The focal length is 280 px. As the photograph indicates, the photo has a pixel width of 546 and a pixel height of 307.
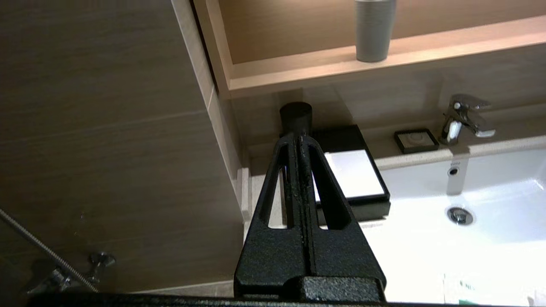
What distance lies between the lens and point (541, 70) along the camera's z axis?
70.6cm

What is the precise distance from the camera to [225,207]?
0.611m

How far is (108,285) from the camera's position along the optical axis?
80.2 centimetres

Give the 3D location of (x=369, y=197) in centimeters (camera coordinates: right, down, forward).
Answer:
(19.9, 8.1, 56.9)

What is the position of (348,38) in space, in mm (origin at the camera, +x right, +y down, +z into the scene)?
(169, -267, 614)

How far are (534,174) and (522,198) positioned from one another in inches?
3.11

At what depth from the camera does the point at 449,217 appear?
2.425 ft

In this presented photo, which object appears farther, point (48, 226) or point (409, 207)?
point (409, 207)

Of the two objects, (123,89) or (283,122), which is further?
(283,122)

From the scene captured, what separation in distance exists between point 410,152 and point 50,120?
78.8 centimetres

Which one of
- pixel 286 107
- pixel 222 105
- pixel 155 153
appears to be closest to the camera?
pixel 155 153

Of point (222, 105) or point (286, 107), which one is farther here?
point (286, 107)

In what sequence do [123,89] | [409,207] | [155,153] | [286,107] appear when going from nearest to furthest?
[123,89] < [155,153] < [286,107] < [409,207]

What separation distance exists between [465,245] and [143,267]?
0.833m

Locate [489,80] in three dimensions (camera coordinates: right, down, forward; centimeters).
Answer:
(56.8, -20.3, 71.6)

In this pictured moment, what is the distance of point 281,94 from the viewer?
718mm

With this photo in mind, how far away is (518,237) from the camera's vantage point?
663 millimetres

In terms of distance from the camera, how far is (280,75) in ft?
1.793

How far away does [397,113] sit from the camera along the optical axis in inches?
30.05

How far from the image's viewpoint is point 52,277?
629 millimetres

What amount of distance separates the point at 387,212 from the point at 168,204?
469 mm

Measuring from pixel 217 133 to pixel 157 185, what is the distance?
17.6 cm
